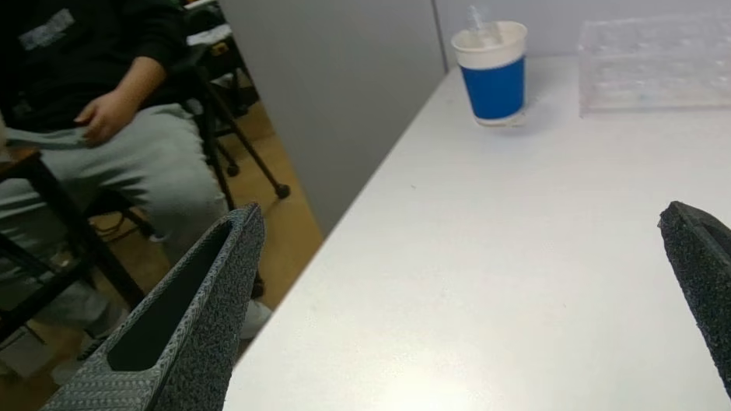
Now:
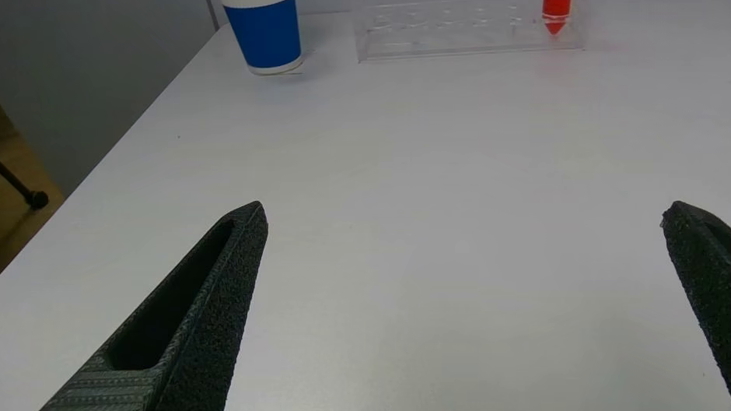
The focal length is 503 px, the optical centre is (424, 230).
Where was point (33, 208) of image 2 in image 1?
[279, 197]
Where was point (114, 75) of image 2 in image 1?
[357, 107]
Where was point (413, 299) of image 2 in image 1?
[623, 398]
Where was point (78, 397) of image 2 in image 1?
on the gripper
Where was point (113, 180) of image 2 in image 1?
[360, 224]
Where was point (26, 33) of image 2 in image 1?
[298, 73]
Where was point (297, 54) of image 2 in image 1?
[520, 105]
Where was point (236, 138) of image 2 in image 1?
[462, 194]
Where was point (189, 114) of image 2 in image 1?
[422, 163]
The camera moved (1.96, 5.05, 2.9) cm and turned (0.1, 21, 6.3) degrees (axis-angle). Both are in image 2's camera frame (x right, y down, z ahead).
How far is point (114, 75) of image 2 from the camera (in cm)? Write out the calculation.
Match in image 1: (357, 107)
Lens distortion: small
Without the rotation = (357, 107) rotated by (-0.1, -21, -6.3) degrees = (134, 112)
Parallax in y = 112 - 75 = 37 px
Pixels from centre = 112 - 230 = -118 px
Depth = (focal length × move down - pixels from centre × move ahead) / parallax = (503 × 5.05 - (-118) × 2.9) / 37 = (2540.15 - (-342.2)) / 37 = 2882.35 / 37 = 77.9 cm
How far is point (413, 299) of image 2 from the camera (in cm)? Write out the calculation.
Match in image 1: (623, 398)
Lens distortion: small
Without the rotation = (623, 398) rotated by (-0.1, -21, -6.3) degrees = (445, 375)
Parallax in y = 375 - 299 = 76 px
Pixels from centre = 375 - 230 = 145 px
Depth = (focal length × move down - pixels from centre × move ahead) / parallax = (503 × 5.05 - 145 × 2.9) / 76 = (2540.15 - 420.5) / 76 = 2119.65 / 76 = 27.9 cm
